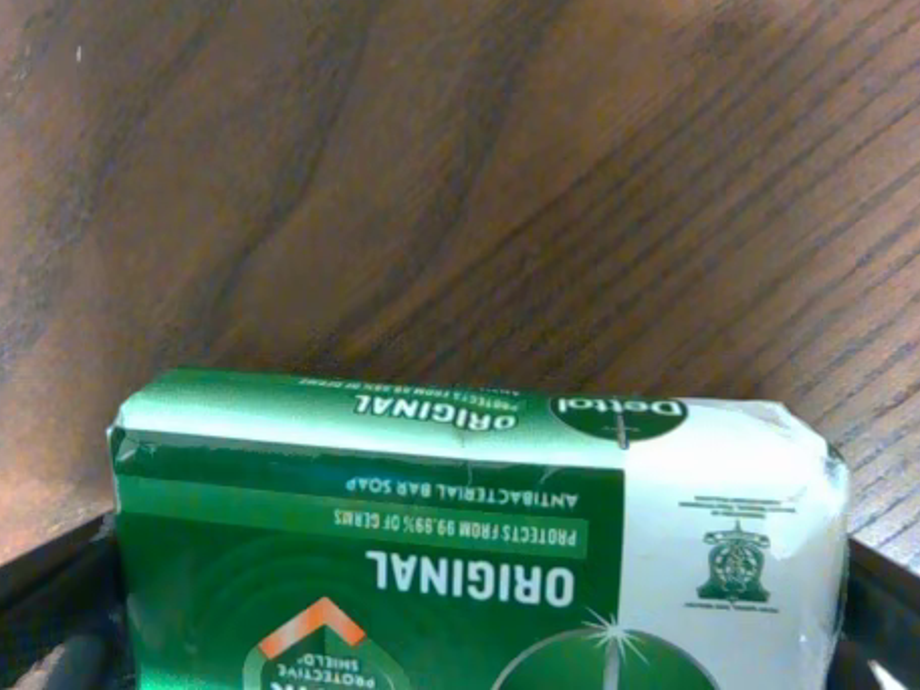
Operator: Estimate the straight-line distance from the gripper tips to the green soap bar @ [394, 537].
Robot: roughly 2.7 cm
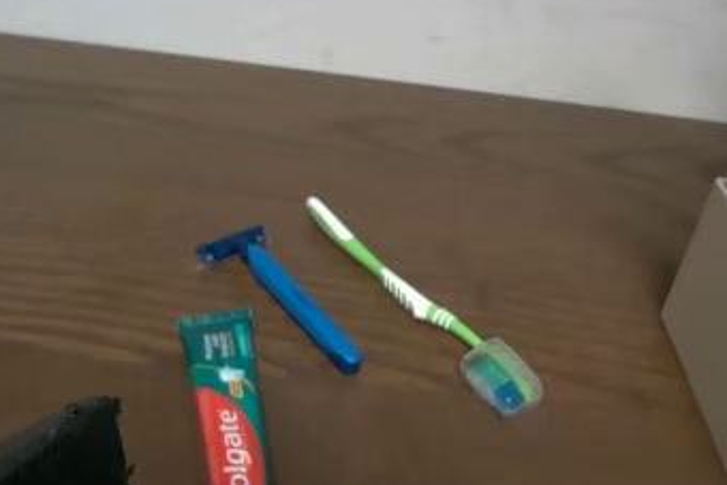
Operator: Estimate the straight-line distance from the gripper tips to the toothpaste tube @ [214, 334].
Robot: roughly 24.9 cm
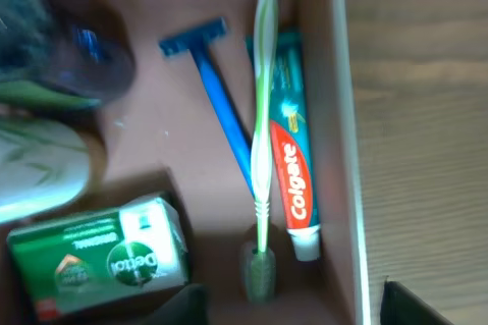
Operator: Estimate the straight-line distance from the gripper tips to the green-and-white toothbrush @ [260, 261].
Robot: roughly 11.8 cm
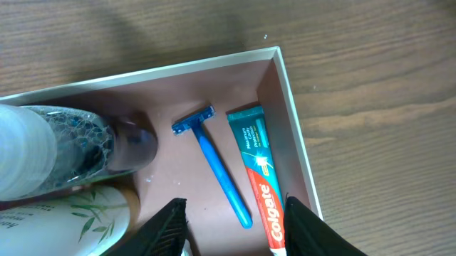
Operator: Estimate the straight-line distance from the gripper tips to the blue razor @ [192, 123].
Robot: roughly 13.0 cm
